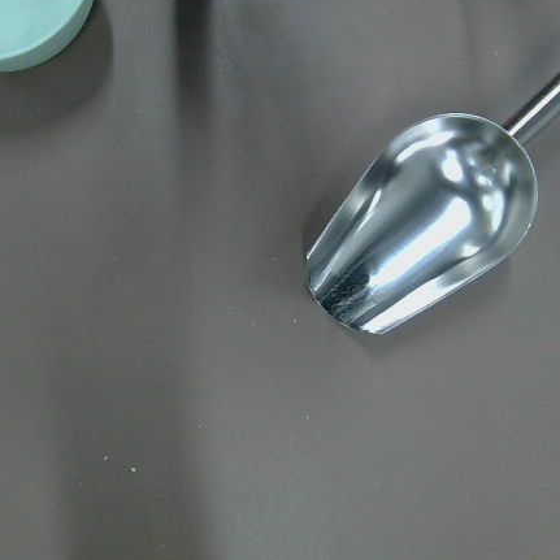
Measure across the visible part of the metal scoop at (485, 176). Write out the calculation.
Physical span ≈ 8.7 cm
Edges: (444, 114), (524, 234)
Apparent span = √((524 − 444)² + (234 − 114)²) = 144 px
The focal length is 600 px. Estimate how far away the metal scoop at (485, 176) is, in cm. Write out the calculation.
Distance = focal length × physical span ÷ apparent span = 600 × 8.7 ÷ 144 = 36.2 cm
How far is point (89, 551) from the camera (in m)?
0.388
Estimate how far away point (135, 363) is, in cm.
39.5
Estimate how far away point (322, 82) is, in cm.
40.3
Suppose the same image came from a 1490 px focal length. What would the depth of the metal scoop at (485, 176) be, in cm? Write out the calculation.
Distance = focal length × physical span ÷ apparent span = 1490 × 8.7 ÷ 144 = 90.0 cm
